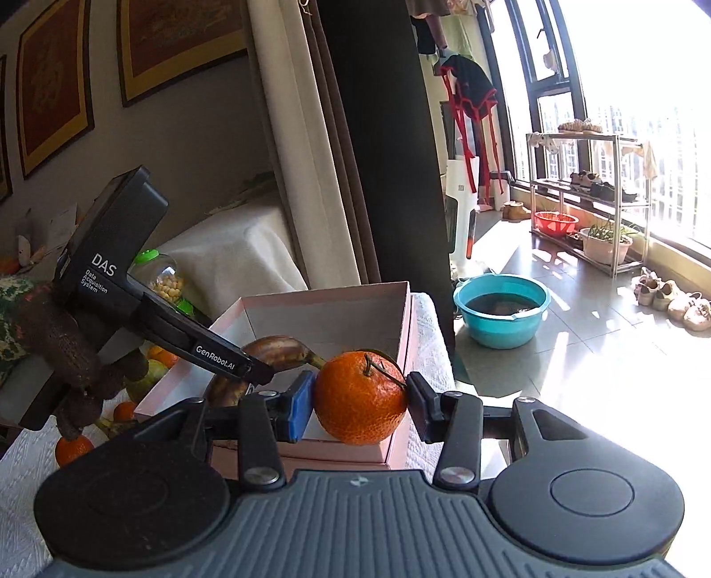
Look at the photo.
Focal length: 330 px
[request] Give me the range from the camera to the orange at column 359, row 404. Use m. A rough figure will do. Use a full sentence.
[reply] From the lens, the orange at column 359, row 404 is about 0.12m away.
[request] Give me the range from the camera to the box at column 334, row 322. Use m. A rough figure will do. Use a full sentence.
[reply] From the lens, the box at column 334, row 322 is about 0.35m away.
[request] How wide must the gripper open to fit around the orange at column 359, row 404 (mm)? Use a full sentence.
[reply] The real width of the orange at column 359, row 404 is roughly 36mm.
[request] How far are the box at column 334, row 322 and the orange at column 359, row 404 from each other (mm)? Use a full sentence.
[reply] The actual distance between the box at column 334, row 322 and the orange at column 359, row 404 is close to 234mm.
